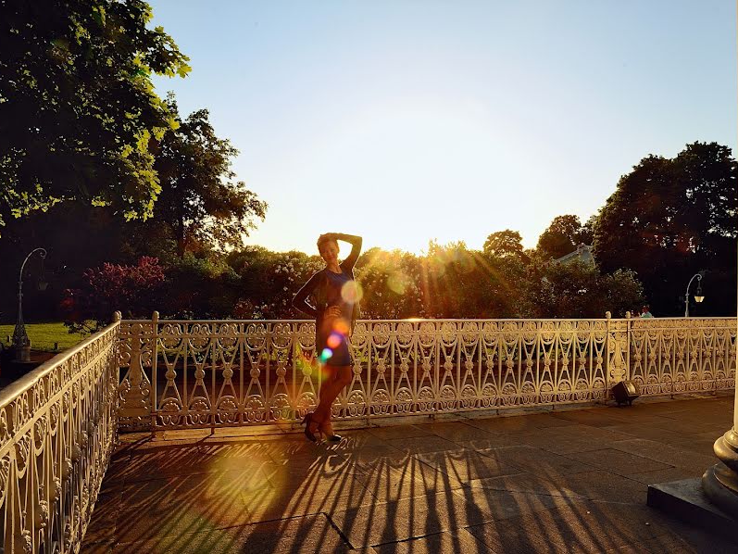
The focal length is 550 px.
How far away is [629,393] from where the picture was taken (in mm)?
8328

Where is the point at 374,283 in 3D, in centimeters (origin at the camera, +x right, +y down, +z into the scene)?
(17, 19, 1672)

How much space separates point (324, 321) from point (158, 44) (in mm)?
9218

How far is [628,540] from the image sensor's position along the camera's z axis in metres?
3.56

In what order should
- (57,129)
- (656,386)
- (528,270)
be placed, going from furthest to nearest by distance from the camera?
1. (528,270)
2. (57,129)
3. (656,386)

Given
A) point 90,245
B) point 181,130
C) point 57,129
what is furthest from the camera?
point 90,245

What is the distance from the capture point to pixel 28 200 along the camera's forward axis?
13.4 metres

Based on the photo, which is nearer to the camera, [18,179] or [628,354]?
[628,354]

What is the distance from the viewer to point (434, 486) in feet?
15.1

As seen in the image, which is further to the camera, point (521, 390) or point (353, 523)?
point (521, 390)

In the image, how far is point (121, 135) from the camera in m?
11.6

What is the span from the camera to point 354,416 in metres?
7.01

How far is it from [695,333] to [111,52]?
12962 millimetres

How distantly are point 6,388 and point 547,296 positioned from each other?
20045 mm

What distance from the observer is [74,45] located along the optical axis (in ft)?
34.9

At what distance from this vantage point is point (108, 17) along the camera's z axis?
36.6 feet

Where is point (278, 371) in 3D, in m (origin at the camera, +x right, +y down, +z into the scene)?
(-1.13, 1.19, 6.83)

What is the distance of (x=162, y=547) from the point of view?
3.44 meters

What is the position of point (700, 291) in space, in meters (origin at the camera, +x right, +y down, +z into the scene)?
(18.00, 0.78, 29.49)

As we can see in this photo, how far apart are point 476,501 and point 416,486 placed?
561 mm

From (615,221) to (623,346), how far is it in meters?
34.0

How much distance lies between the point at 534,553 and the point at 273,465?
2.68m

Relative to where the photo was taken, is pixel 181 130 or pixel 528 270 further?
pixel 181 130
